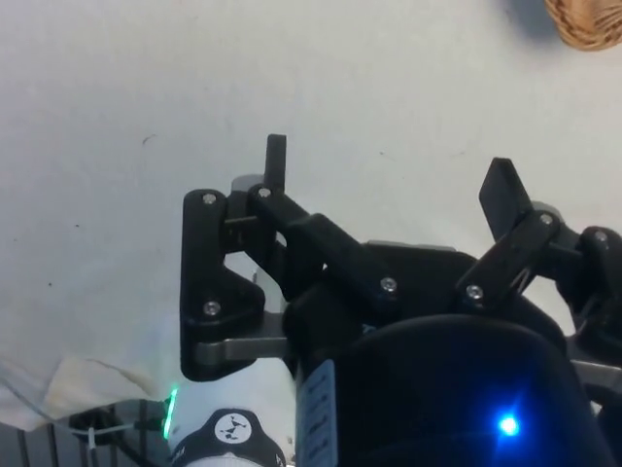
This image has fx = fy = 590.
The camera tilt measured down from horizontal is 61°.
